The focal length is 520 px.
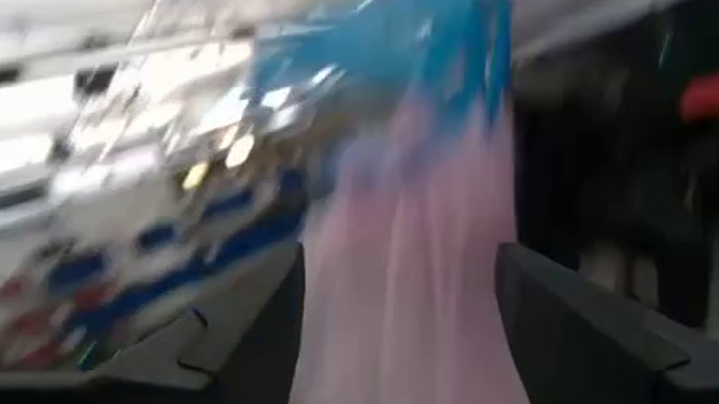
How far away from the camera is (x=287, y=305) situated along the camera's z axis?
87 mm

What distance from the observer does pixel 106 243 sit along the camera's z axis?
14.673 feet

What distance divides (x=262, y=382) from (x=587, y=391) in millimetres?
46

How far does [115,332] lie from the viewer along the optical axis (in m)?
4.589

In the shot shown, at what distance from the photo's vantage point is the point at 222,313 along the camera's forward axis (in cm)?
7.4

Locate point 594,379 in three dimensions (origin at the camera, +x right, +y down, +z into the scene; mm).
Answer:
(32, 24, 73)

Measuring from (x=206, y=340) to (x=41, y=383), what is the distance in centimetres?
3.1

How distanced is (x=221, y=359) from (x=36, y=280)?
493.4 cm

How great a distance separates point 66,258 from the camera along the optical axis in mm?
4314

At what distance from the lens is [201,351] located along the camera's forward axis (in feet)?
0.208

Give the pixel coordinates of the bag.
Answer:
(404,251)

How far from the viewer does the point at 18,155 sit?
3.935 m

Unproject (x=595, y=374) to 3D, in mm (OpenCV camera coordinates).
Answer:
(32, 24, 72)

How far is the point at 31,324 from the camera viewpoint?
4.232 metres
